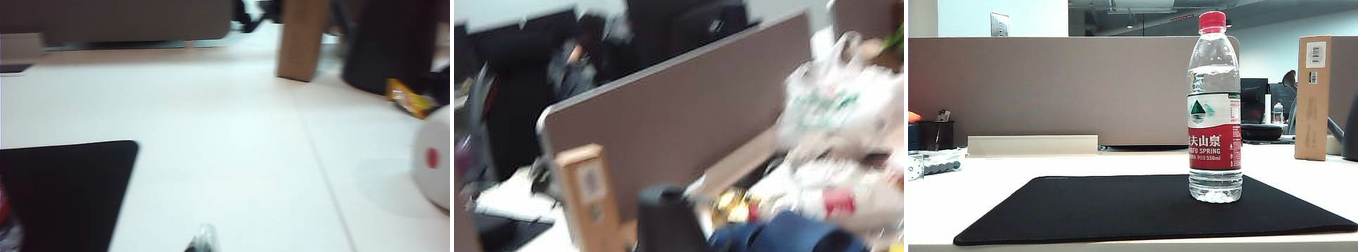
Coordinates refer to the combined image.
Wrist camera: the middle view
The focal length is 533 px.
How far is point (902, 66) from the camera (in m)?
1.565
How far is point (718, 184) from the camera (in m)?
1.322
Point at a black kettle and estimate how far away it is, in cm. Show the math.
Location: (671, 237)
Edges: (638, 240), (706, 240)
Span in pixels = 706 − 638 = 68 px
Real span ≈ 12.1 cm
Depth = focal length × real span ÷ span in pixels = 533 × 12.1 ÷ 68 = 94.8 cm
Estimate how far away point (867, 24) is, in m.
2.034
